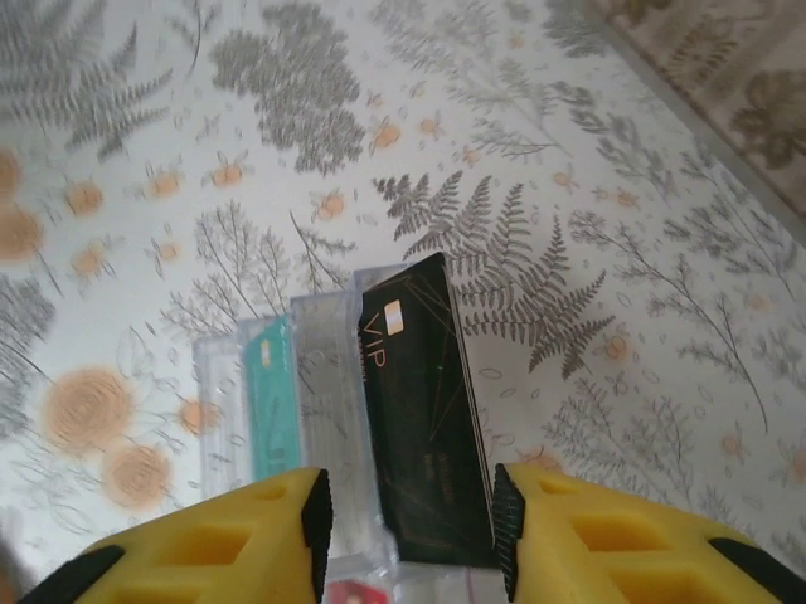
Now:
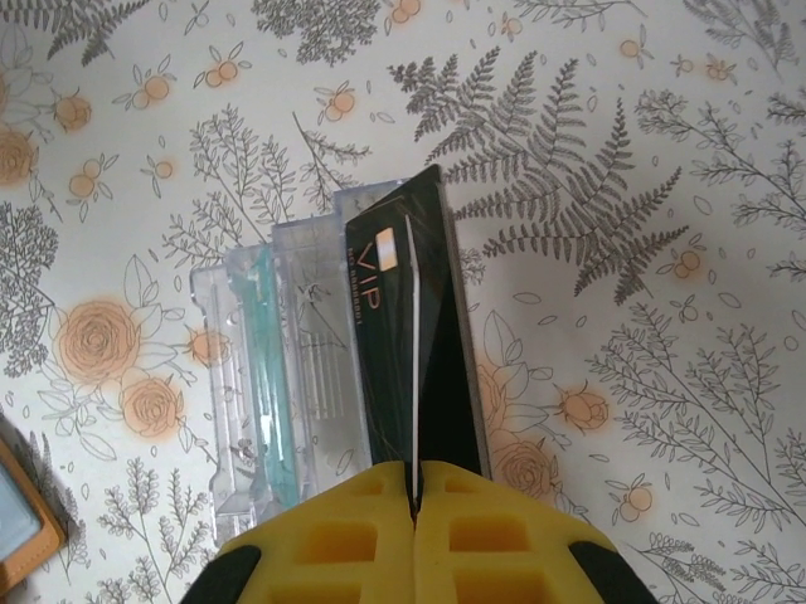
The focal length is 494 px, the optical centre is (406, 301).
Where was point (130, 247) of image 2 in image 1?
[127, 320]
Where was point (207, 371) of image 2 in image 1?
[196, 439]
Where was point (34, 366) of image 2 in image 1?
[10, 435]
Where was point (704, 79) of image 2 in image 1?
[617, 205]
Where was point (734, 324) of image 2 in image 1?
[656, 396]
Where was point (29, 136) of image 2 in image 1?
[36, 214]
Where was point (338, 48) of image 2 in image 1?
[330, 161]
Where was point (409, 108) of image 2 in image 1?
[390, 213]
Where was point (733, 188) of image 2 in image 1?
[645, 287]
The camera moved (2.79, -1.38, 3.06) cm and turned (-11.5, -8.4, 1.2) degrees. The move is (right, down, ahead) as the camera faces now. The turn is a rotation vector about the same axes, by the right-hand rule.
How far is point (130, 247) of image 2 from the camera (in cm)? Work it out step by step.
Same point in image 1: (127, 320)
Lens distortion: small
Corrected for the turn = (127, 320) rotated by (11.5, 8.4, -1.2) degrees = (213, 227)
Disparity in x = 213 − 130 = 83 px
Pixels from centre = 213 − 406 = -193 px
Depth = (focal length × move right − pixels from centre × move ahead) ÷ disparity = (494 × 2.79 − (-193) × 3.06) ÷ 83 = (1378.26 − (-590.58)) ÷ 83 = 1968.84 ÷ 83 = 23.7 cm
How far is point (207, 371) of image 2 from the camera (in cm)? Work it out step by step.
Same point in image 1: (196, 439)
Lens distortion: small
Corrected for the turn = (196, 439) rotated by (11.5, 8.4, -1.2) degrees = (284, 336)
Disparity in x = 284 − 207 = 77 px
Pixels from centre = 284 − 406 = -122 px
Depth = (focal length × move right − pixels from centre × move ahead) ÷ disparity = (494 × 2.79 − (-122) × 3.06) ÷ 77 = (1378.26 − (-373.32)) ÷ 77 = 1751.58 ÷ 77 = 22.7 cm
